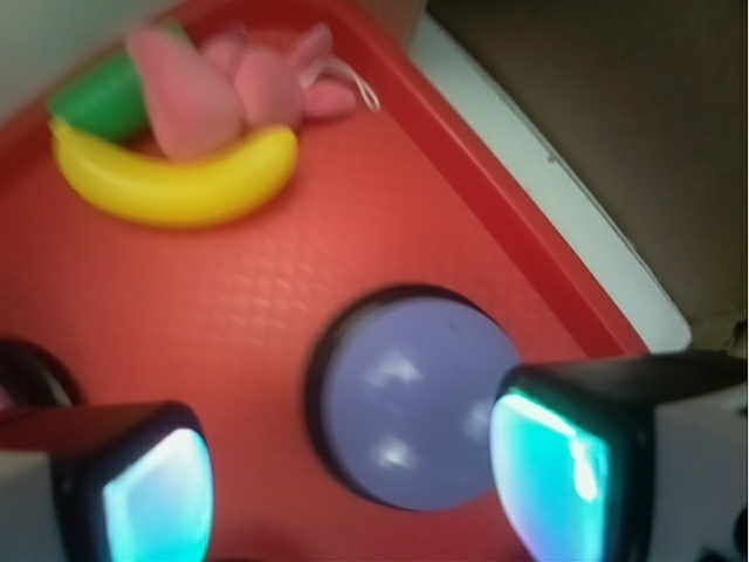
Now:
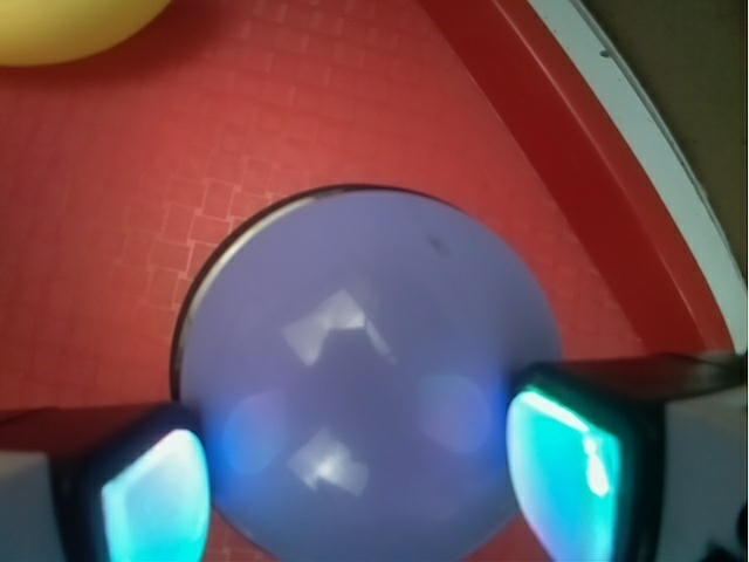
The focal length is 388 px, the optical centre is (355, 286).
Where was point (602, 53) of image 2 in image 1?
[548, 159]
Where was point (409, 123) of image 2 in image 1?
[424, 235]
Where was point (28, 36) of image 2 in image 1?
[194, 215]
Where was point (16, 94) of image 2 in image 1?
[175, 241]
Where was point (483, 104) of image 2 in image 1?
[469, 216]
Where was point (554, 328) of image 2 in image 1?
[517, 361]
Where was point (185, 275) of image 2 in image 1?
[301, 346]
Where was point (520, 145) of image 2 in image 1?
[495, 239]
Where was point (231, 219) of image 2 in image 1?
[324, 309]
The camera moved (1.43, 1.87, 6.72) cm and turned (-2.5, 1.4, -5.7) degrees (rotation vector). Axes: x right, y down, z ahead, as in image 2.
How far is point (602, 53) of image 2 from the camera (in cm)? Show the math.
Match in image 1: (548, 159)
Lens distortion: too large to triangulate
Depth by eye ≈ 12.6 cm
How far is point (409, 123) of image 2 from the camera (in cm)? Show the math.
Match in image 1: (424, 235)
Lens distortion: small
Without the rotation = (424, 235) rotated by (2.5, -1.4, 5.7) degrees = (420, 225)
Shift in y = 225 - 123 = 102 px
Pixels from centre = 225 - 286 = -61 px
Depth = (focal length · move down - pixels from centre · move ahead) / shift = (388 · 1.87 - (-61) · 6.72) / 102 = (725.56 - (-409.92)) / 102 = 1135.48 / 102 = 11.1 cm
